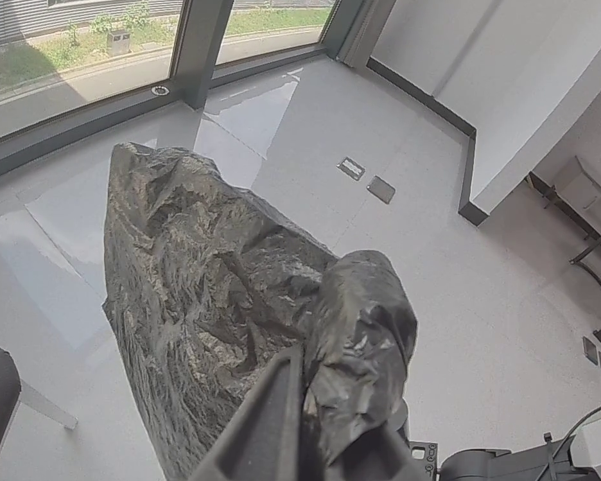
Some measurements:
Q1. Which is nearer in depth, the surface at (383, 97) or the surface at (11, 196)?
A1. surface at (11, 196)

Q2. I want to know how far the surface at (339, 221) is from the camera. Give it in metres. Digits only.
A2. 1.25

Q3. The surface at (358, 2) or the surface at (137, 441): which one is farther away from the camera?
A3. surface at (358, 2)

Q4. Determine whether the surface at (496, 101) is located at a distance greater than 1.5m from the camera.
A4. Yep

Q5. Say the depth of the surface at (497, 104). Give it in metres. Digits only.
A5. 2.16

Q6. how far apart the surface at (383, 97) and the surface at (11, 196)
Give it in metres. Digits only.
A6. 2.24

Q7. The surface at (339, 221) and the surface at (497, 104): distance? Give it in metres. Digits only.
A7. 1.88

